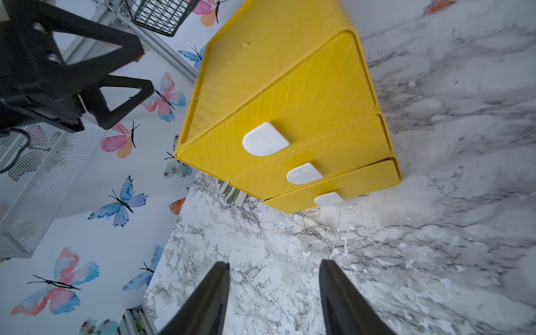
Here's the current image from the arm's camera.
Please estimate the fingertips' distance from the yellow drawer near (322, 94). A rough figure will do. approx. 0.11 m
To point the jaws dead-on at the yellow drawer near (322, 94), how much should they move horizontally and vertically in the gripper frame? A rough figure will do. 0.04 m right, then 0.07 m up
